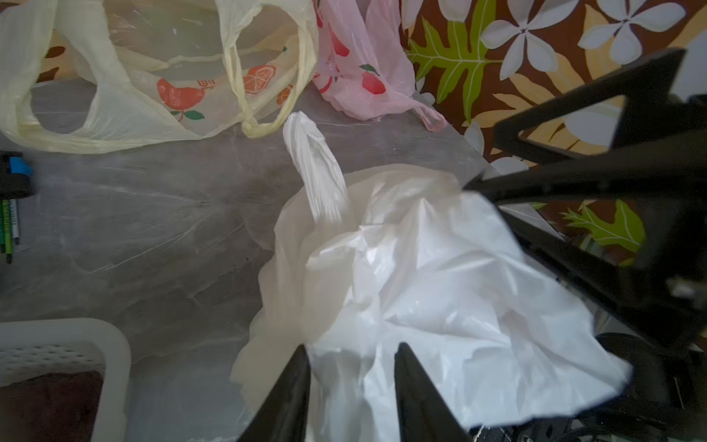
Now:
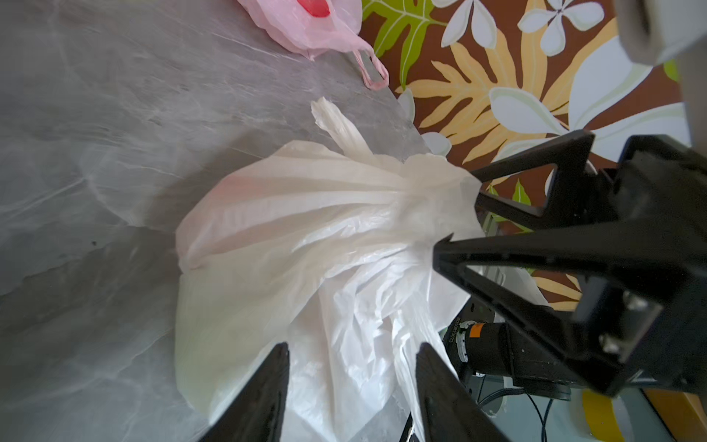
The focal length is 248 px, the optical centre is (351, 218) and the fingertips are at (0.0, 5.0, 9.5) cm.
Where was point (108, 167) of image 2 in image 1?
[254, 216]
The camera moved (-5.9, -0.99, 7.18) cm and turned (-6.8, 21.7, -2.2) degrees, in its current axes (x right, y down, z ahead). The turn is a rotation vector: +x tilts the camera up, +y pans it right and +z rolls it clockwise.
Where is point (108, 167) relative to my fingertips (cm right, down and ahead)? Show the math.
Match in image 1: (254, 216)
Lens distortion: small
Corrected for the turn = (254, 216) rotated by (6.8, -21.7, 2.2) degrees = (118, 174)
Disparity in x = 118 - 108 = 10 px
Pixels from centre = 118 - 351 = -233 px
Depth = (focal length × move right - pixels from centre × move ahead) / disparity = (248 × (-5.9) - (-233) × 7.18) / 10 = (-1463.2 - (-1672.94)) / 10 = 209.74 / 10 = 21.0 cm
Right of the camera ≈ -20.7 cm
Down from the camera ≈ -4.0 cm
Offset = (right, down, depth) - fingertips = (-20.7, -4.0, 21.0) - (0.0, 5.0, 9.5) = (-20.7, -9.0, 11.5) cm
Between the fingers? no
